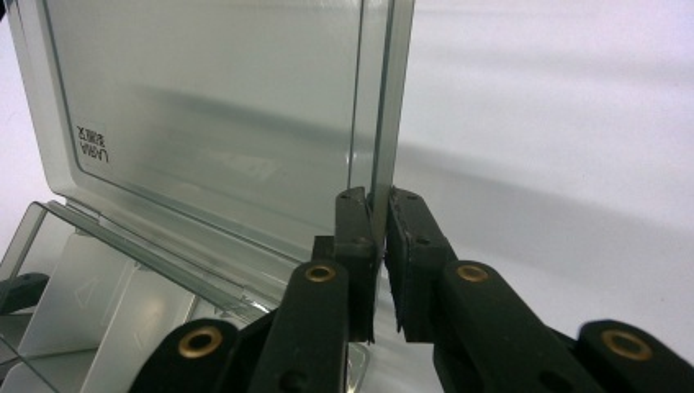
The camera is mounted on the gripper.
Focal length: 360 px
Estimate the distance from the camera to the spot at pixel (x=81, y=295). Reply in plain English.

That's 17.7cm.

Estimate how far the spot at pixel (x=437, y=53) lies from the spot at pixel (x=604, y=220) in the physical scene. Reply in plain English.

My estimate is 10.1cm.

Which is closer to the camera if you compare the spot at pixel (x=35, y=167) and the spot at pixel (x=534, y=117)? Reply in plain English.

It's the spot at pixel (x=534, y=117).

How much extra depth does the spot at pixel (x=437, y=53) have over the spot at pixel (x=645, y=374)? Reply in plain English.

by 12.1cm

please estimate depth for the spot at pixel (x=490, y=133)
Reply in plain English.

Roughly 15.2cm.

Let me know the depth of the spot at pixel (x=604, y=220). Reply in plain English.

Around 12.8cm.

